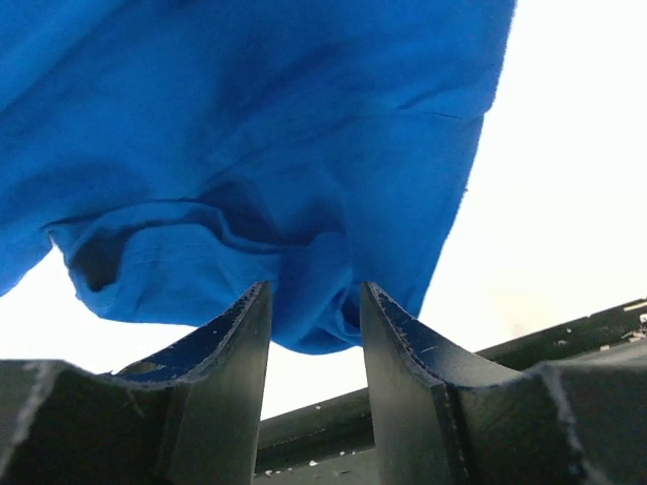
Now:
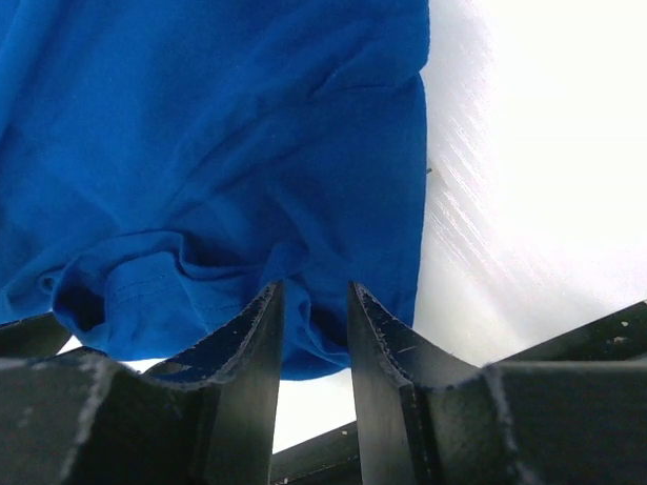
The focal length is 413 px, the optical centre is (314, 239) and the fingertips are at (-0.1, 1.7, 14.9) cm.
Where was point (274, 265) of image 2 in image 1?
[315, 250]
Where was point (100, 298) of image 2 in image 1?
[116, 258]
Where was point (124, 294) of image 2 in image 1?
[139, 258]
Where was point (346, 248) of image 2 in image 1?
[384, 243]
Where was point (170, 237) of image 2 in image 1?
[206, 210]
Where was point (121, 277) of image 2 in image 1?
[140, 241]
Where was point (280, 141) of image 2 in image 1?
[342, 145]
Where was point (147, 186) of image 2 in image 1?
[189, 162]
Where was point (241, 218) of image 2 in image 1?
[287, 202]
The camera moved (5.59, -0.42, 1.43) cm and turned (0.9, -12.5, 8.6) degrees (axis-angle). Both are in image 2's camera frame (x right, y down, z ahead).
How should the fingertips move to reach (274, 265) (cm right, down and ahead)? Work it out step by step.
Same point in image 1: (315, 250)
Lens distortion: small
Corrected for the turn = (315, 250) rotated by (-0.9, 12.5, -8.6) degrees = (408, 250)
Parallax in x = 408 - 274 = 134 px
Pixels from centre = 408 - 314 = 94 px
Depth = (focal length * move right - pixels from centre * move ahead) / parallax = (413 * 5.59 - 94 * 1.43) / 134 = (2308.67 - 134.42) / 134 = 2174.25 / 134 = 16.2 cm
Right of the camera = (x - centre x) * depth / focal length = (274 - 314) * 16.2 / 413 = -1.6 cm
Down from the camera = (y - centre y) * depth / focal length = (265 - 239) * 16.2 / 413 = 1.0 cm
Offset = (right, down, depth) - fingertips = (-1.6, 1.0, 16.2) - (-0.1, 1.7, 14.9) = (-1.5, -0.7, 1.3) cm
If I closed now, would that point be between the fingertips? maybe
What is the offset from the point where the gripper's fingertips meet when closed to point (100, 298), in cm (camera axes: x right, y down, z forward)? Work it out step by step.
Same point in image 1: (116, 258)
Lens distortion: small
Corrected for the turn = (116, 258) rotated by (-0.9, 12.5, -8.6) degrees = (222, 284)
Parallax in x = 222 - 100 = 122 px
Pixels from centre = 222 - 314 = -92 px
Depth = (focal length * move right - pixels from centre * move ahead) / parallax = (413 * 5.59 - (-92) * 1.43) / 122 = (2308.67 - (-131.56)) / 122 = 2440.23 / 122 = 20.0 cm
Right of the camera = (x - centre x) * depth / focal length = (100 - 314) * 20.0 / 413 = -10.4 cm
Down from the camera = (y - centre y) * depth / focal length = (298 - 239) * 20.0 / 413 = 2.9 cm
Offset = (right, down, depth) - fingertips = (-10.4, 2.9, 20.0) - (-0.1, 1.7, 14.9) = (-10.3, 1.2, 5.1) cm
If I closed now, would that point be between the fingertips? no
